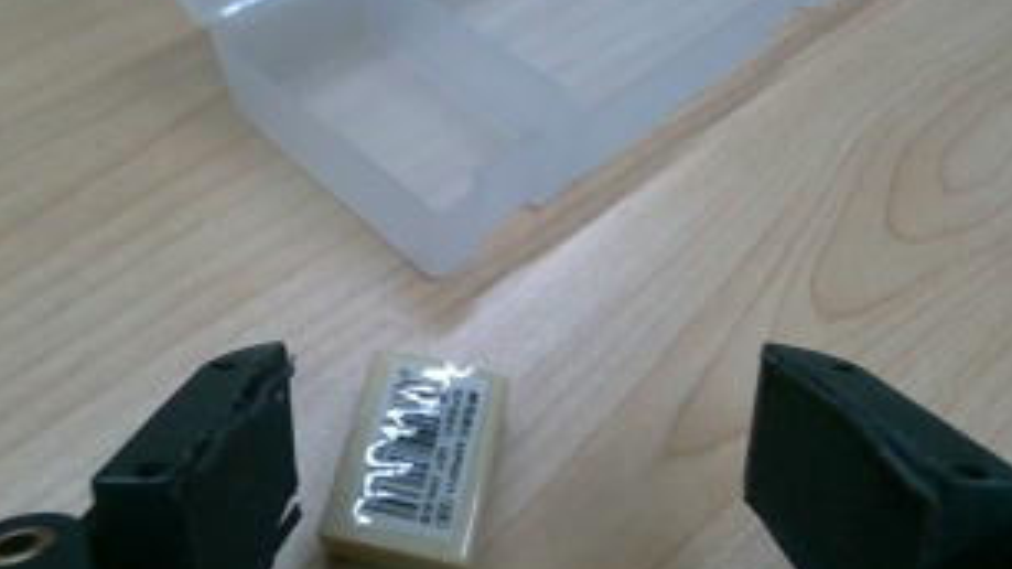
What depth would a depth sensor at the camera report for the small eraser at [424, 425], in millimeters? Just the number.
112
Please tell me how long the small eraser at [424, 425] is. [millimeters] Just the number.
33
